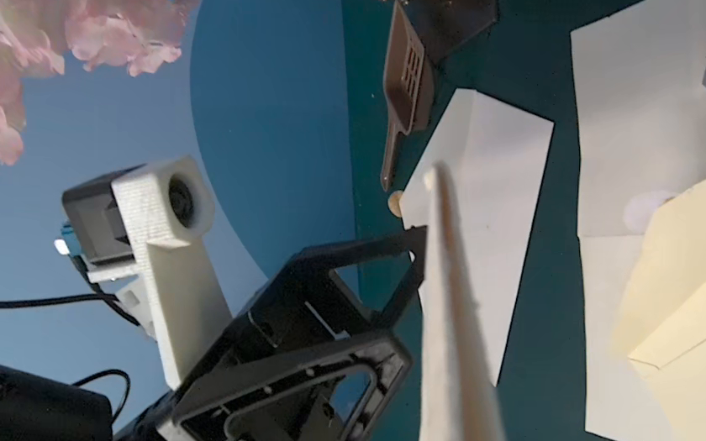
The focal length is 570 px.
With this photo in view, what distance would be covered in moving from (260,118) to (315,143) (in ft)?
0.26

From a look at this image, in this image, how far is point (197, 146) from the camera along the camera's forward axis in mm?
774

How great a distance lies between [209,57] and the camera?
0.78 m

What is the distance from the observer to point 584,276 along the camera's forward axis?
0.37 m

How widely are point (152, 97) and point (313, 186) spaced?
22.5cm

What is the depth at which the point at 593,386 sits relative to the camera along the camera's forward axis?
0.36 m

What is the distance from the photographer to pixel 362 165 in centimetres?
76.2

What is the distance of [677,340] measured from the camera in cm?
30.1

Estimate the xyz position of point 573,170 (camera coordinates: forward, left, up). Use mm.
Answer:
(383, -155, 32)

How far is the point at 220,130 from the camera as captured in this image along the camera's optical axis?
78.4 centimetres

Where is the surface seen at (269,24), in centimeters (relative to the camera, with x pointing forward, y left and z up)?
(80.3, 10.4, 23.9)

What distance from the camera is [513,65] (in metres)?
0.45

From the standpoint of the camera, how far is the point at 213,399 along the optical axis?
0.20 metres

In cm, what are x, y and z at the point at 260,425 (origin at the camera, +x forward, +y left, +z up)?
(20.3, 3.2, -6.9)

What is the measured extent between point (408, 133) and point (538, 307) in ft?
0.78

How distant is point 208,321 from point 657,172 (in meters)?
0.26
